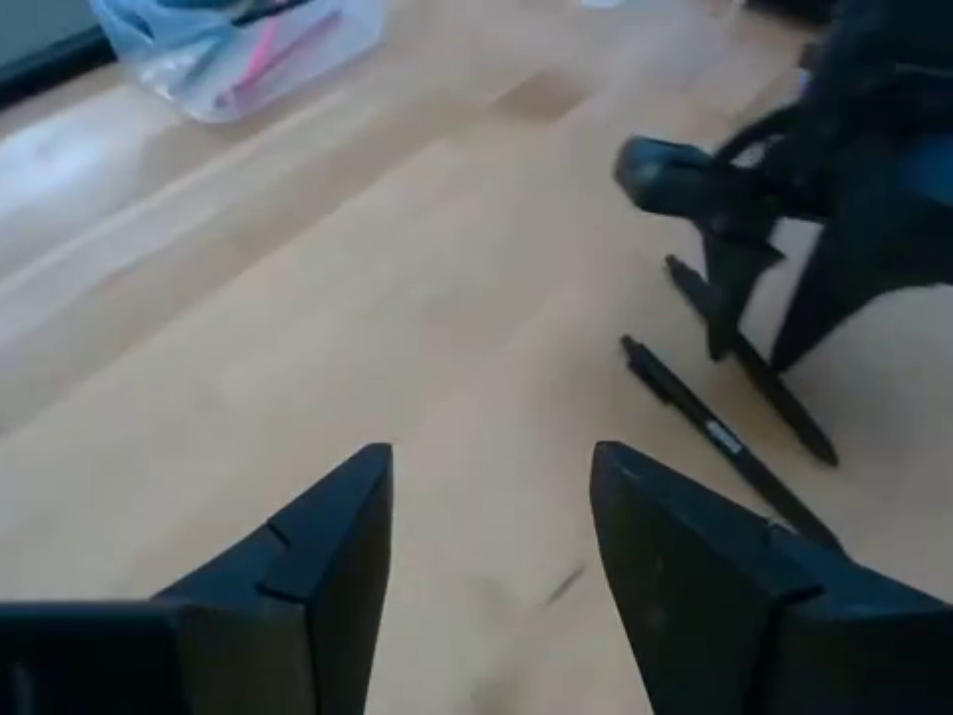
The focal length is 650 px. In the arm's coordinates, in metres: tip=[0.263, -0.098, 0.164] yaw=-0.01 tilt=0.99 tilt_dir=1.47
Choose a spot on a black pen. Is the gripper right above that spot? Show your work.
Black pen: at (646, 366)
Going straight down, the gripper lands at: (392, 683)
Error right in the image ≈ 0.129 m
Error up in the image ≈ 0.153 m
Image right, in the arm's axes = (cos(yaw), sin(yaw)) = (cos(-0.01), sin(-0.01)) = (1.000, -0.010)
Image up, in the arm's axes = (-sin(yaw), cos(yaw)) = (0.010, 1.000)
Move = error right × image right + error up × image up = 0.129 × (1.000, -0.010) + 0.153 × (0.010, 1.000) = (0.131, 0.152) m
Target = tip + move = (0.263, -0.098) + (0.131, 0.152) = (0.394, 0.054) m
Distance to move = √(0.131² + 0.152²) = 0.201 m
Lined up (within 0.02 m)? 0.201 ≥ 0.02, so no
